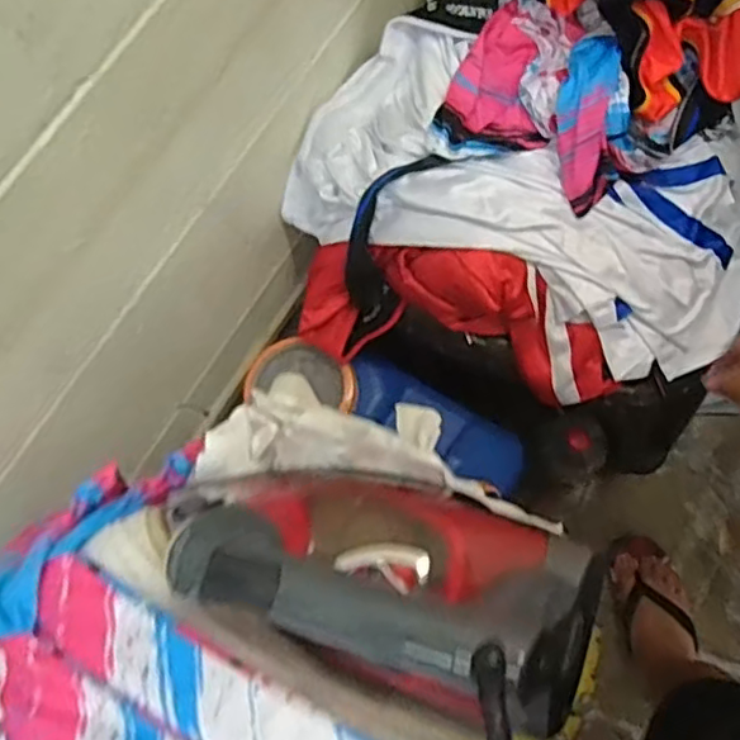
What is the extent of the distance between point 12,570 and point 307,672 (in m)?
0.217

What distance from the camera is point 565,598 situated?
0.431 metres

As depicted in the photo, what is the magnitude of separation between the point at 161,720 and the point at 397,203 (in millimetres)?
481

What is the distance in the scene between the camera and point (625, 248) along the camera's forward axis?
2.424ft

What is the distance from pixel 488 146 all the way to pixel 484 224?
0.084 metres

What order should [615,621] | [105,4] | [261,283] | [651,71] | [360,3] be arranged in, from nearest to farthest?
[105,4], [651,71], [360,3], [261,283], [615,621]

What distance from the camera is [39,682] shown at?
53.0 centimetres

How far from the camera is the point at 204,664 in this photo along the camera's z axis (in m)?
0.507

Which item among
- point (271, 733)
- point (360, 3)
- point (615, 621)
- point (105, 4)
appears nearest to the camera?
point (271, 733)

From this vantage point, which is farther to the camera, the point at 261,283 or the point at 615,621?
the point at 615,621

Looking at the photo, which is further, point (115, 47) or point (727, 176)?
point (727, 176)

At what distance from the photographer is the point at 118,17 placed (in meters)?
0.557

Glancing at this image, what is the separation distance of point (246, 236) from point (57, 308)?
0.239m

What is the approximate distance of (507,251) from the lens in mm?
740

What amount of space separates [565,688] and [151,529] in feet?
0.956

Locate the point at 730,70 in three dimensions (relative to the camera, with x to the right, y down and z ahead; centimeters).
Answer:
(36.4, -30.4, 67.7)

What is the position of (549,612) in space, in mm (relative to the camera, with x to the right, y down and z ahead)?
(100, 129, 414)

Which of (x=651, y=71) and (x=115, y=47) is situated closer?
(x=115, y=47)

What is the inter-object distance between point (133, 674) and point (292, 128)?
1.727 ft

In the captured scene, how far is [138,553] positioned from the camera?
1.797 ft

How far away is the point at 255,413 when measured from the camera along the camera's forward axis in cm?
59.6

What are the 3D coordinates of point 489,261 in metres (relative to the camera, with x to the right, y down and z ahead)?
(0.122, -0.110, 0.737)

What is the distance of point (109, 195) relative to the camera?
661 mm
